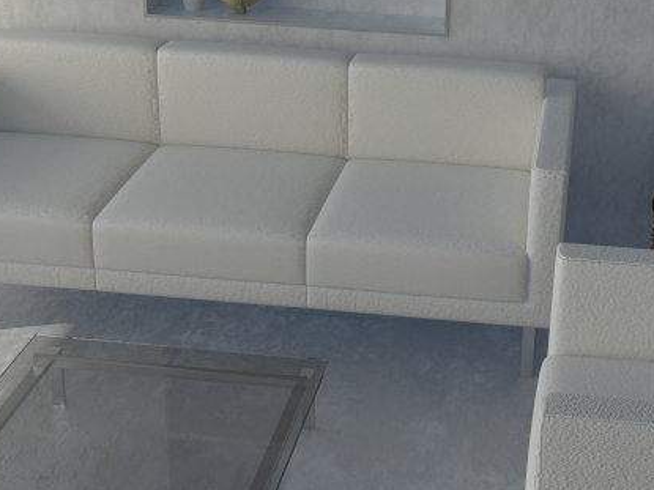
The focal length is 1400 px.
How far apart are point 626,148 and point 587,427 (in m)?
2.03

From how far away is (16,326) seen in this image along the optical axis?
3.95 meters

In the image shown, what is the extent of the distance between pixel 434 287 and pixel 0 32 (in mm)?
1604

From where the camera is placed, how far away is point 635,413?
234cm

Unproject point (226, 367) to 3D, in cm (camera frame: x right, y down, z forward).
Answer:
(-24, 29, 334)

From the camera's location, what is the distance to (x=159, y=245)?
12.1 ft

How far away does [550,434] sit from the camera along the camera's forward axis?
2.36 m

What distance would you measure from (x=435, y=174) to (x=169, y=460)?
137 cm

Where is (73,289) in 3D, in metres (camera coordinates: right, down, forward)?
(-0.74, 0.13, 4.18)

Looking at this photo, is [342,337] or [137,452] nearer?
[137,452]

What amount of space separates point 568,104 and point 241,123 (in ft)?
3.17

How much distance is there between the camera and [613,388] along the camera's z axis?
9.33 feet

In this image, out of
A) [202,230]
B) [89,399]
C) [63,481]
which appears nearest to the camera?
[63,481]

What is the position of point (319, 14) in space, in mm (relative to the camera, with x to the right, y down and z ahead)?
(-22, -717, 4391)

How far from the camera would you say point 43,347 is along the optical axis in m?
3.44

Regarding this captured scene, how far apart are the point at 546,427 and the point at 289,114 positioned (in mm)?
1964

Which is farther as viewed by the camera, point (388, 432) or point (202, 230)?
point (202, 230)

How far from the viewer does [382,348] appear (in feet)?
12.5

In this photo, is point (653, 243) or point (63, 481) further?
point (653, 243)

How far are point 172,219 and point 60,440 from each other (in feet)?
2.71

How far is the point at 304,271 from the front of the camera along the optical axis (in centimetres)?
365

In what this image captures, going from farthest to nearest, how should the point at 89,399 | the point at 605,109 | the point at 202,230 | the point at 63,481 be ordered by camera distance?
1. the point at 605,109
2. the point at 202,230
3. the point at 89,399
4. the point at 63,481

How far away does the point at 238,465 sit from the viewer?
295cm
